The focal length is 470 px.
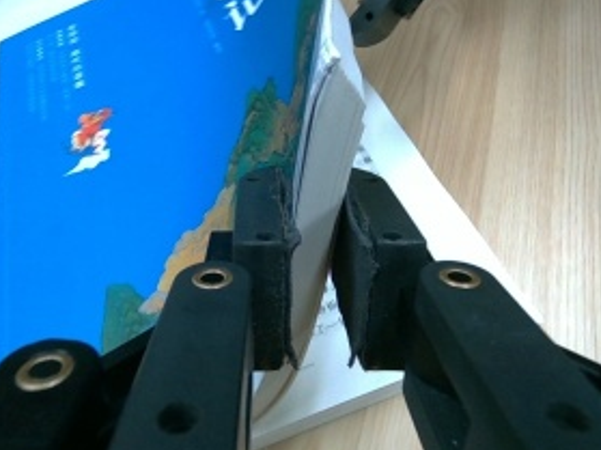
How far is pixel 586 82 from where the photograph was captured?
23.7cm

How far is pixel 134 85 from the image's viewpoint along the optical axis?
0.654 feet

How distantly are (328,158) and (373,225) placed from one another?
1.5 centimetres

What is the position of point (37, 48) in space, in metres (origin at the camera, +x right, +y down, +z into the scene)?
(-0.138, -0.093, 0.235)

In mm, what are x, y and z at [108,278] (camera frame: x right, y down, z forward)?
(-66, 18, 157)

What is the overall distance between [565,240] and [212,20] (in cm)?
17.0

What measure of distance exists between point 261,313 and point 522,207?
0.502 ft

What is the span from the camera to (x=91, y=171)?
0.18 meters

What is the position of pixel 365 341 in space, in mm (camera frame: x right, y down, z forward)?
(12, 22, 88)

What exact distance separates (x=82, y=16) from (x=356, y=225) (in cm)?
22.2

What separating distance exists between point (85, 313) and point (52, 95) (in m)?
0.12

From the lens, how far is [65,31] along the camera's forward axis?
0.24m

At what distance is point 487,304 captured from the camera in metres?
0.07

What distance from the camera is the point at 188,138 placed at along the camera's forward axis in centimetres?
17.6

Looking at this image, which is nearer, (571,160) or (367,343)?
(367,343)

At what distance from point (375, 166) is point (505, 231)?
0.198 ft

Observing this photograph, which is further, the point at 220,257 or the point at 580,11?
the point at 580,11

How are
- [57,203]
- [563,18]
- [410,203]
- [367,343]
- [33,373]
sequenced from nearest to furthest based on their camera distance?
[33,373], [367,343], [57,203], [410,203], [563,18]

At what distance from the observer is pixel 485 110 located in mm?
231

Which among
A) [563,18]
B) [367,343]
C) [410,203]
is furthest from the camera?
[563,18]

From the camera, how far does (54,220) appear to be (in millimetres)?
175

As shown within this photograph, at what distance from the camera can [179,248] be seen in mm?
152

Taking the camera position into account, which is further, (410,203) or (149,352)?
(410,203)
